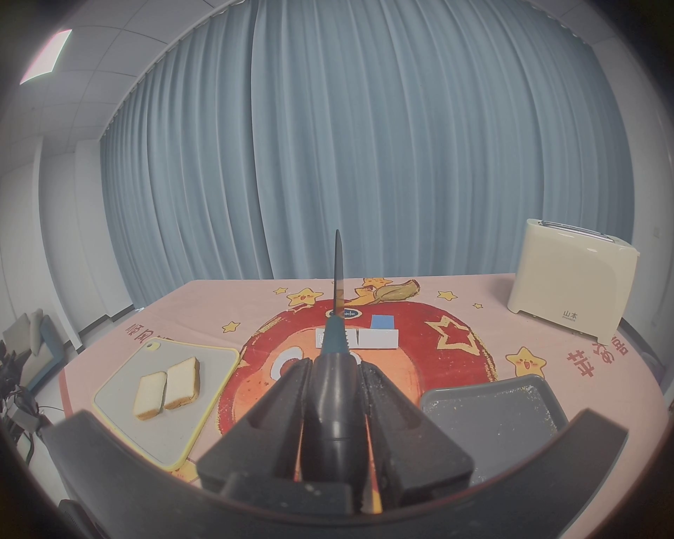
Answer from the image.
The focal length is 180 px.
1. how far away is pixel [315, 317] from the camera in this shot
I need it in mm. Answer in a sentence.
Along the camera's viewing axis, pixel [315, 317] is 330 mm out.
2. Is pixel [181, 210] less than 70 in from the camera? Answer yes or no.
yes
